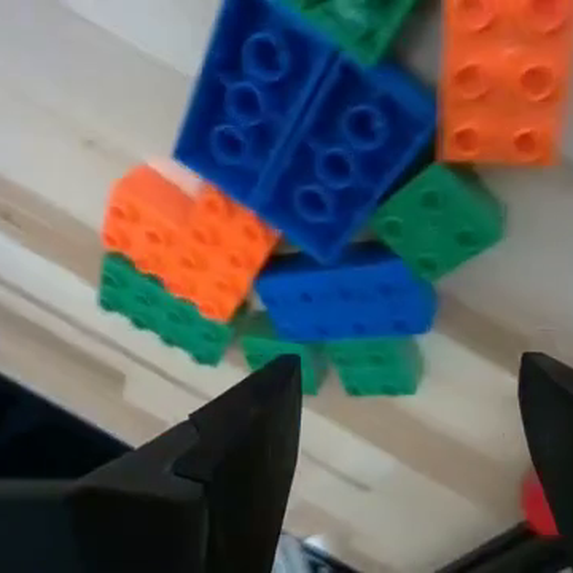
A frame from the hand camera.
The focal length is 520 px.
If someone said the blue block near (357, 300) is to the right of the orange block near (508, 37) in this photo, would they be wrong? yes
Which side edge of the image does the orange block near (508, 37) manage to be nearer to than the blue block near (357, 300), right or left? right
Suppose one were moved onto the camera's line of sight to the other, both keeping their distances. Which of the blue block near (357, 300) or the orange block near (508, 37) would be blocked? the blue block
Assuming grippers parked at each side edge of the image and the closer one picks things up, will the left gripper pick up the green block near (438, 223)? no
